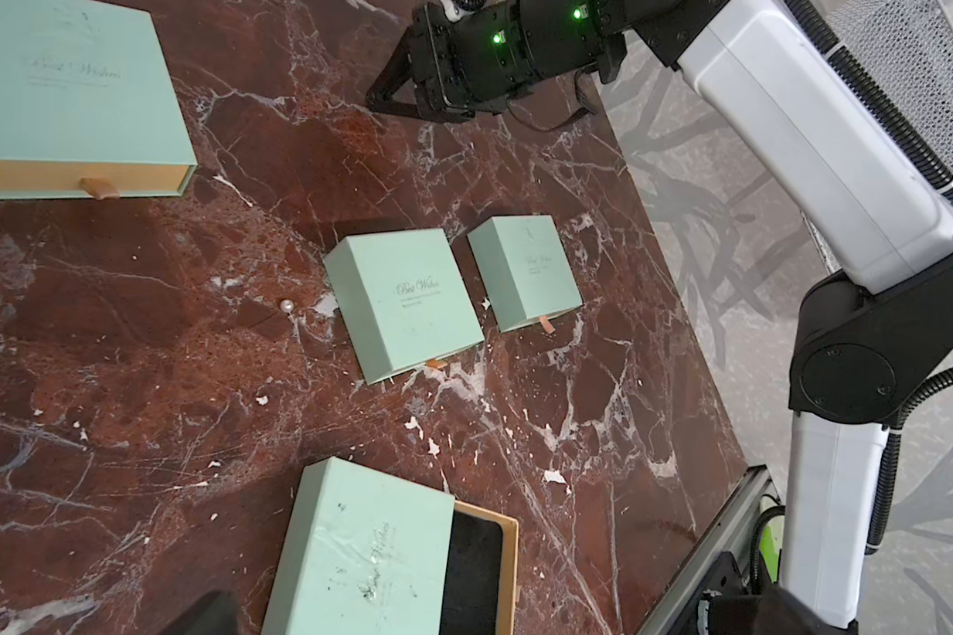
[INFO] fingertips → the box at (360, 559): 217 mm
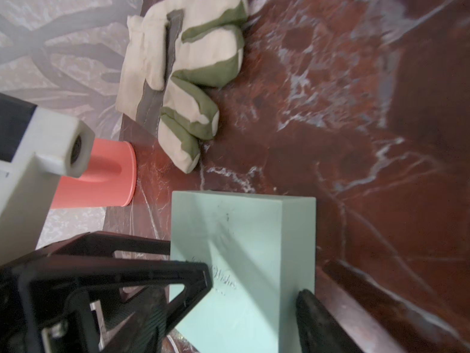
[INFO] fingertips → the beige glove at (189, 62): 174 mm
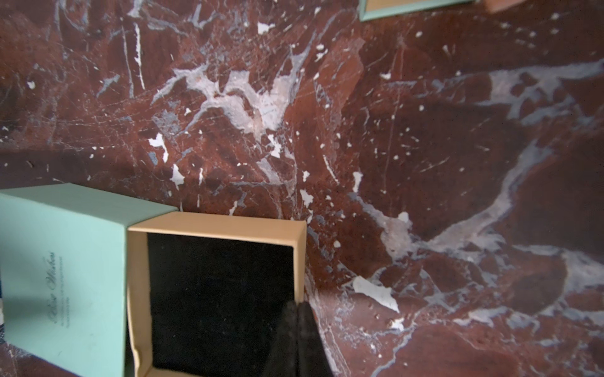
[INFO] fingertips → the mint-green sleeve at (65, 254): 126 mm
